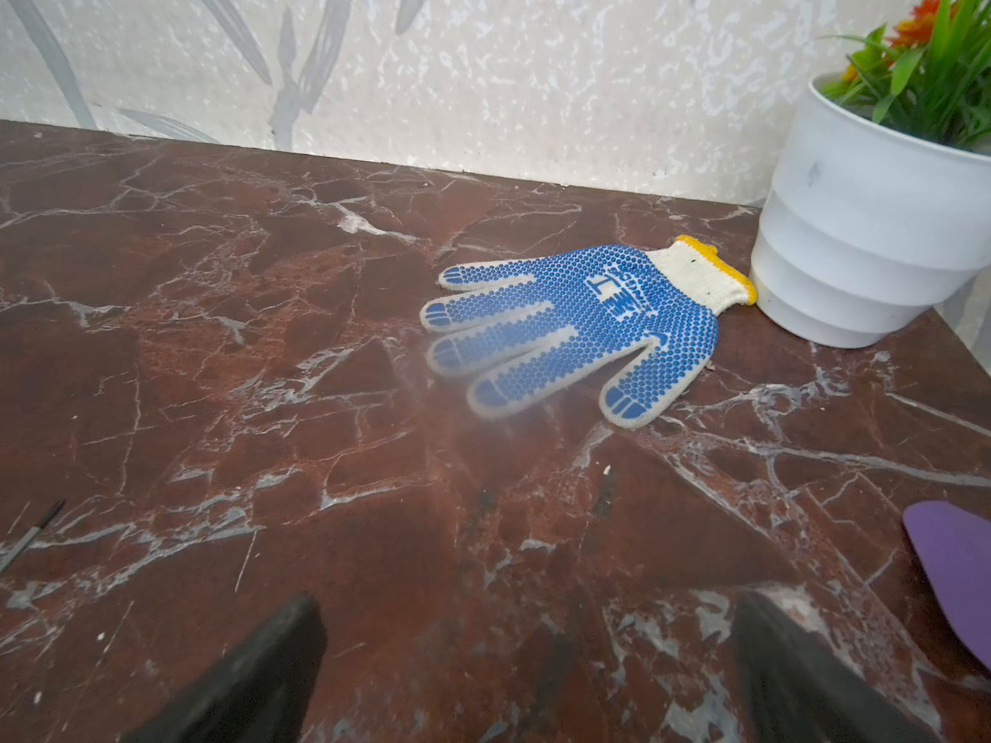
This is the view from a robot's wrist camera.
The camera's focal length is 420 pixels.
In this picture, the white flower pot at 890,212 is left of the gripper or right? For the white flower pot at 890,212, it's right.
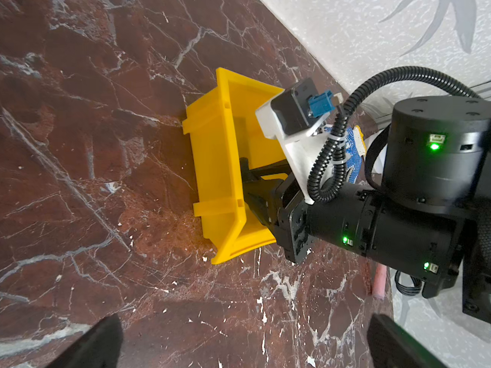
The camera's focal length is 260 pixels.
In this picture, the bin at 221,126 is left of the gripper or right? For the bin at 221,126, it's left.
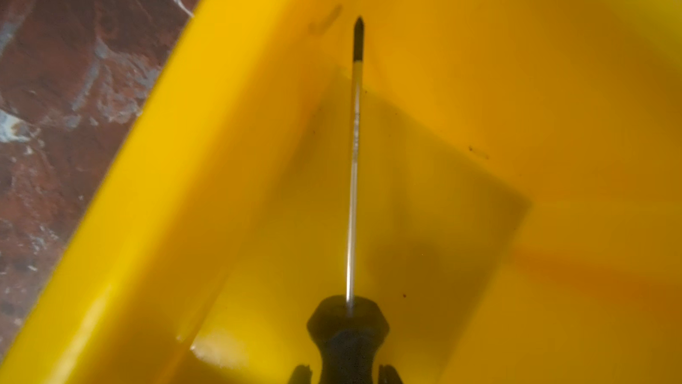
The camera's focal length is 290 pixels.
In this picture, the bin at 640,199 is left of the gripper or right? For the bin at 640,199, it's right.
